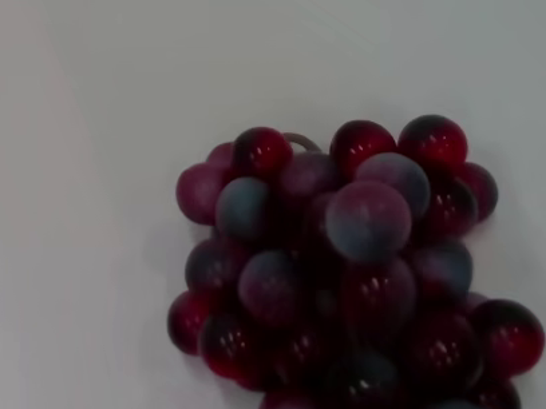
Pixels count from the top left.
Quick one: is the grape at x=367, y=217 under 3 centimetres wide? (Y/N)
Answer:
Y
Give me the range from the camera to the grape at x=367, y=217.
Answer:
From the viewpoint of this photo, the grape at x=367, y=217 is 19.2 centimetres away.
